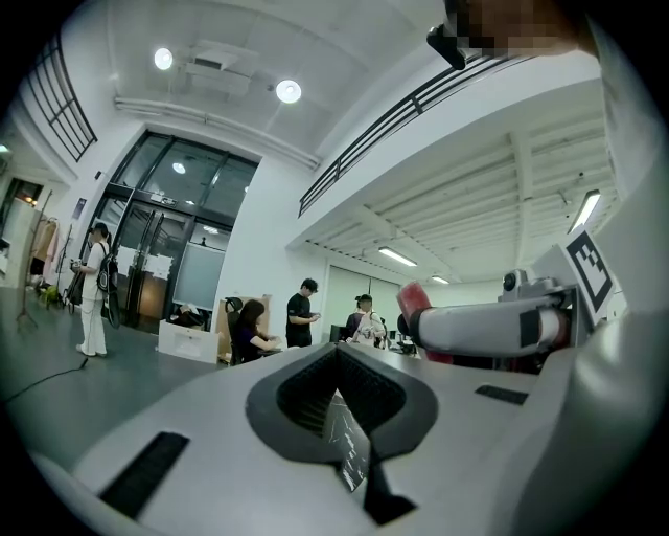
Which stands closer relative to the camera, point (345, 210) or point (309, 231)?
point (345, 210)

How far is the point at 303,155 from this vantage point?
3692mm

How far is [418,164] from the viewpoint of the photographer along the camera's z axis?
114.1 cm

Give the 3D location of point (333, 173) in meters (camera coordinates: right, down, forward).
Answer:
(-0.004, -1.736, 2.688)

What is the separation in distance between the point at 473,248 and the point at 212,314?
5591 mm

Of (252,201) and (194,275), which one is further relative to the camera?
(252,201)

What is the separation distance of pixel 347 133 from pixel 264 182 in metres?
2.309

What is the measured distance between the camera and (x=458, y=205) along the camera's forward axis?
5.799 feet

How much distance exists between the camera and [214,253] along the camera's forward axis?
9.755 ft

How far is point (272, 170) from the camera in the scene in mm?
3573

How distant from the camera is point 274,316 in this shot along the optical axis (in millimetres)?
3243

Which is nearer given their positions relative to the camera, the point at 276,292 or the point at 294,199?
the point at 276,292

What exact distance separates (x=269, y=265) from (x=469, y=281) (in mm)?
6664

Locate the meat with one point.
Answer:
(414, 300)

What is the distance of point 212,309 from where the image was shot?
2.817 m

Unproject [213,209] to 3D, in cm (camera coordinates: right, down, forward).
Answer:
(-278.9, -131.2, 302.5)

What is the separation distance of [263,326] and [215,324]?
0.965 m

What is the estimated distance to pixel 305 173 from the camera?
162.08 inches
